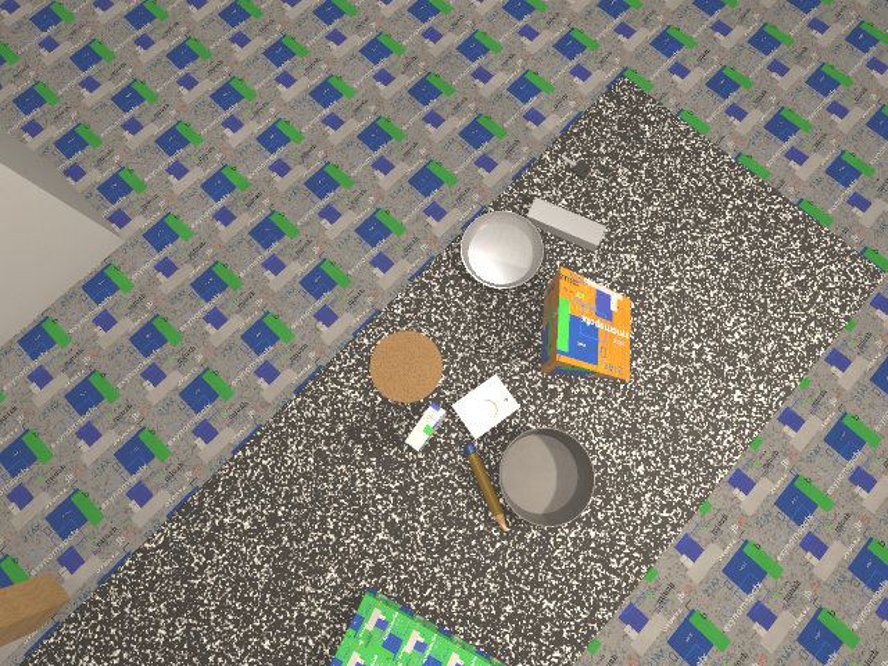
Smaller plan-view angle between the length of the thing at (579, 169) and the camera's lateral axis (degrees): 38°
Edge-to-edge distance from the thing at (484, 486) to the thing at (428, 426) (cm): 4cm
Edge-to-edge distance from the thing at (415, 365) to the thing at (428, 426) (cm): 2cm
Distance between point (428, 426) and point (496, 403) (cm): 12cm
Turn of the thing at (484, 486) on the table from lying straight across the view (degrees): 66°
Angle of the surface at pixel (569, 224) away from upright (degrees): 89°
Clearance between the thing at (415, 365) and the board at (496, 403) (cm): 3cm
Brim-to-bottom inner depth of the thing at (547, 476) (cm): 5cm
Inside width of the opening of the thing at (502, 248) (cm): 12cm
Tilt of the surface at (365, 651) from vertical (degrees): 90°
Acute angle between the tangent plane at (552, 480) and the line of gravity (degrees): 90°
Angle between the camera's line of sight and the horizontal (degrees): 77°
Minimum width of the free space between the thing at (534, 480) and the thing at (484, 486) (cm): 1cm
